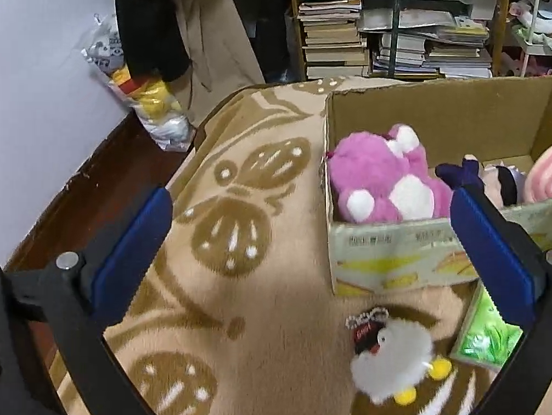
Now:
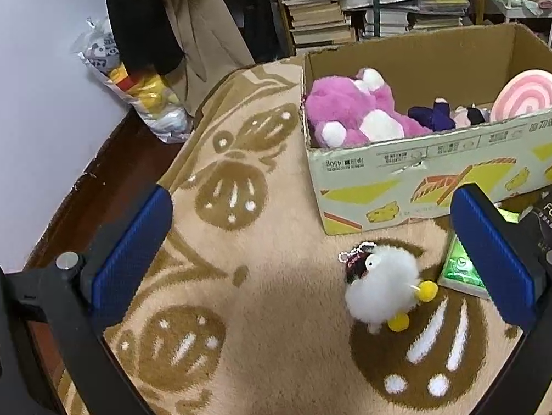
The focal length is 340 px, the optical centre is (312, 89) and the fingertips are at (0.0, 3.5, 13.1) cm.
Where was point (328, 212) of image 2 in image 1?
[341, 279]
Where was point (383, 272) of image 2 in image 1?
[395, 348]
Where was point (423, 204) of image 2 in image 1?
[443, 273]
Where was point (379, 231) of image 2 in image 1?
[391, 296]
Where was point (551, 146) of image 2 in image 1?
out of view
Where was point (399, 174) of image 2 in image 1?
[426, 249]
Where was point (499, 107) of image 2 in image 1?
[536, 175]
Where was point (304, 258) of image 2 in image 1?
[308, 316]
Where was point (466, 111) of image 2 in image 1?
[496, 170]
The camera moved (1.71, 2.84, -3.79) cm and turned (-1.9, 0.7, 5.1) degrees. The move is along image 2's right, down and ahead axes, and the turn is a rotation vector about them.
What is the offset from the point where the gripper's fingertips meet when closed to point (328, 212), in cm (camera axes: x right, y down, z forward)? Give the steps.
Same point in image 1: (341, 279)
Lens distortion: too large to triangulate
Estimated depth ≈ 25.8 cm
Right of the camera ≈ 1.3 cm
Down from the camera ≈ 9.7 cm
From the fingertips = (right, down, depth) − fingertips = (1.3, 9.7, 25.8) − (0.0, 3.5, 13.1) = (1.3, 6.2, 12.7) cm
Between the fingers? no
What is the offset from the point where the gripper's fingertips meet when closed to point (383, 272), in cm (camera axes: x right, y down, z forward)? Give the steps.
Same point in image 1: (395, 348)
Lens distortion: too large to triangulate
Estimated depth ≈ 21.5 cm
Right of the camera ≈ 5.2 cm
Down from the camera ≈ 13.1 cm
From the fingertips = (right, down, depth) − fingertips = (5.2, 13.1, 21.5) − (0.0, 3.5, 13.1) = (5.2, 9.6, 8.4) cm
Between the fingers? no
